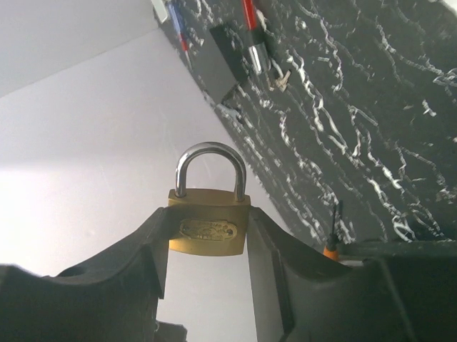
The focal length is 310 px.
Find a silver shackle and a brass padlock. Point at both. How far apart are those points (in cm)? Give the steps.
Silver shackle: at (202, 147), depth ≈ 12.7 cm
Brass padlock: at (215, 209), depth ≈ 13.6 cm
Offset across the image ≈ 2.7 cm
Depth offset = 13.6 − 12.7 = 0.9 cm
Distance = √(offset across the image² + depth offset²) = √(2.7² + 0.9²) = 2.8 cm
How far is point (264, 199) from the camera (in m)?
0.78
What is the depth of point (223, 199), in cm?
13.9
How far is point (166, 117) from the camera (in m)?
0.83
